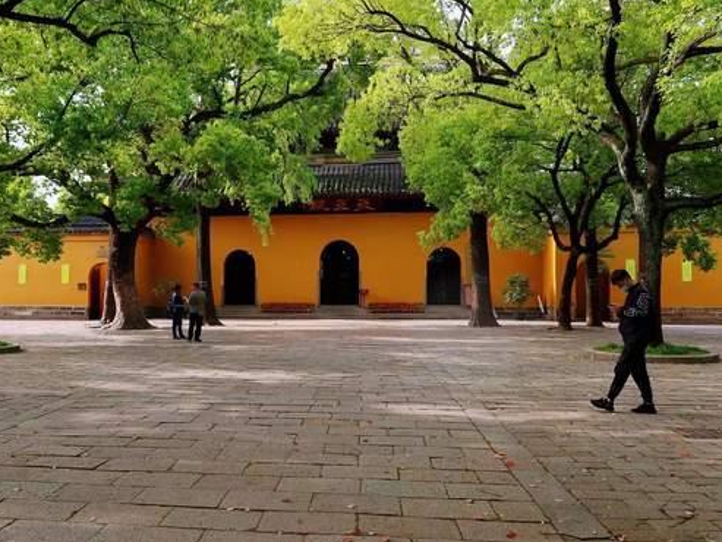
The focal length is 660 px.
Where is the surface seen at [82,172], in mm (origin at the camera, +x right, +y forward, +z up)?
(-6602, 15371, 2346)

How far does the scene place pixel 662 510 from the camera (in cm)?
381

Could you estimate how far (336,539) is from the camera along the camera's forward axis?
3193 mm

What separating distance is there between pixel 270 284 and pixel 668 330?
1537 cm

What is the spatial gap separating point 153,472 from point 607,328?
61.1 ft

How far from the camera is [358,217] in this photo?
28.3 m

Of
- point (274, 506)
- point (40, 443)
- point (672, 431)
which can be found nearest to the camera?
point (274, 506)

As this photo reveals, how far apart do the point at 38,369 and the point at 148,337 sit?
6415 mm

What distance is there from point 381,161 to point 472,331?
456 inches

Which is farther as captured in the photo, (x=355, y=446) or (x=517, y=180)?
(x=517, y=180)

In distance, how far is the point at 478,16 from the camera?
11689mm

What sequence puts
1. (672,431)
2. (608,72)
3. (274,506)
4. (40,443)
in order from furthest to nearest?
1. (608,72)
2. (672,431)
3. (40,443)
4. (274,506)

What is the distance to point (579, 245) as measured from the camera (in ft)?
61.3

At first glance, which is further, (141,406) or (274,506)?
(141,406)

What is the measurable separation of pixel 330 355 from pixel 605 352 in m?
4.99

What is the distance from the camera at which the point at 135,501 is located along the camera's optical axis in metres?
3.68

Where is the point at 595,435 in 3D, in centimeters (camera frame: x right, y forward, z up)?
(198, 575, -140)

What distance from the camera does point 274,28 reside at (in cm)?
1484

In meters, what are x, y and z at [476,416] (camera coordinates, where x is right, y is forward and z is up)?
(1.13, 6.58, -1.43)

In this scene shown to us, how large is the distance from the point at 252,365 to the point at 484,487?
6.92m

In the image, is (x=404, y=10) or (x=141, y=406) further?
(x=404, y=10)

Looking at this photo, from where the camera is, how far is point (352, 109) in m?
14.4

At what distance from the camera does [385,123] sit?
14844 millimetres
